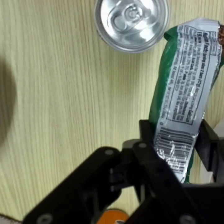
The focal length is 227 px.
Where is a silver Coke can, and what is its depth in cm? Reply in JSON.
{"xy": [132, 23], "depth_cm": 16.3}
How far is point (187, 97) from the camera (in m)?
0.144
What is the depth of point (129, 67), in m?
0.277
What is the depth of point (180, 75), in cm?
14.1
